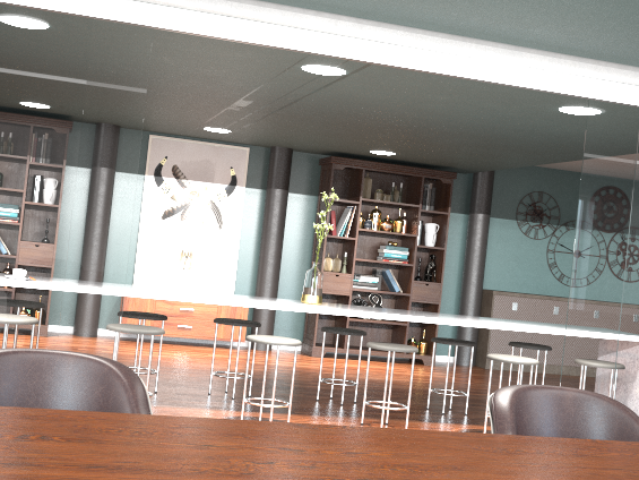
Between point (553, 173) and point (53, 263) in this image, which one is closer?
point (53, 263)

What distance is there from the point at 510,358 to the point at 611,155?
1805mm

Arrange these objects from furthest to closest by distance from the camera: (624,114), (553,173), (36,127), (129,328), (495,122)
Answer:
(553,173)
(495,122)
(129,328)
(624,114)
(36,127)

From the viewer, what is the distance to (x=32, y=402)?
212 centimetres

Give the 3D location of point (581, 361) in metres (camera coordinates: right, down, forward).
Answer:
(1.23, 0.57, 4.67)

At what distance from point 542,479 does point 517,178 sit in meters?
9.57

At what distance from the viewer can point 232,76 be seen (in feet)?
19.9

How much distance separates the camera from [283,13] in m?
4.18

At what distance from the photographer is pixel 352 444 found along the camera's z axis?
175 cm

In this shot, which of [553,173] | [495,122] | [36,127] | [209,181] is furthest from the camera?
[553,173]

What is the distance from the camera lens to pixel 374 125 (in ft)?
24.9

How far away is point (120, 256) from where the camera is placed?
412 centimetres

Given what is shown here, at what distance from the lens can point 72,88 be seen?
13.3 ft

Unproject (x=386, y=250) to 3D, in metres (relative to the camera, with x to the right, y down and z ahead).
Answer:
(0.68, 0.11, 10.14)

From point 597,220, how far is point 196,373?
4.02 metres

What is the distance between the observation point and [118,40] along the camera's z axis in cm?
411

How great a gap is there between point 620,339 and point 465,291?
5890 mm

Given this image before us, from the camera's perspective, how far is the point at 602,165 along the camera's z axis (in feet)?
15.4

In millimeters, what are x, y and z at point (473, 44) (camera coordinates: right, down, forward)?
(678, -859, 4397)

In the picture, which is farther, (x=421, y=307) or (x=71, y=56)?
(x=421, y=307)

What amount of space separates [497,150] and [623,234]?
368 cm

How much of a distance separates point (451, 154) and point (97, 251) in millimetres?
5422

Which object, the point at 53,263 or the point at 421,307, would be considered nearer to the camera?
the point at 53,263
